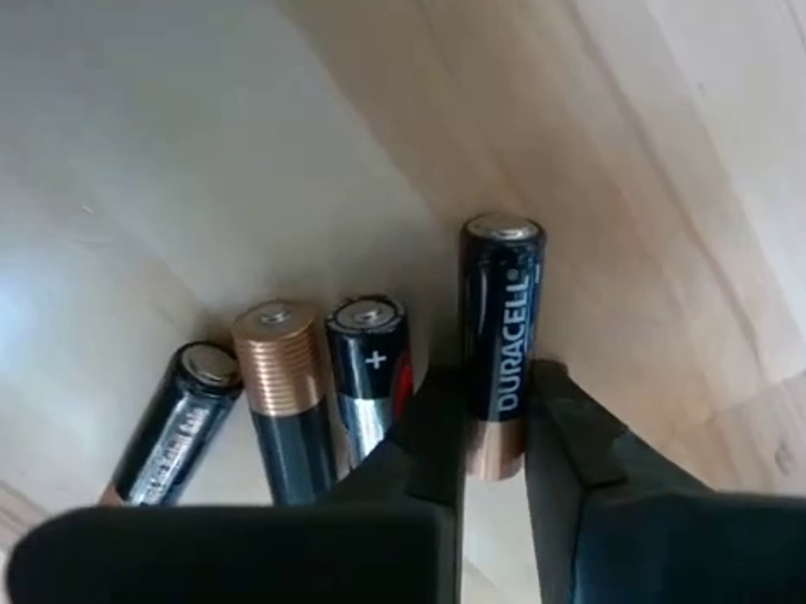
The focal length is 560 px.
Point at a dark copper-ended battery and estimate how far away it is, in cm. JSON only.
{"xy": [273, 327], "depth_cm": 8.9}
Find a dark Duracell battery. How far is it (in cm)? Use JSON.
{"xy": [501, 239], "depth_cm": 8.1}
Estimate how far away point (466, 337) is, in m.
0.09
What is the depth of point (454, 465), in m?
0.07
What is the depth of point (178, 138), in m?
0.08
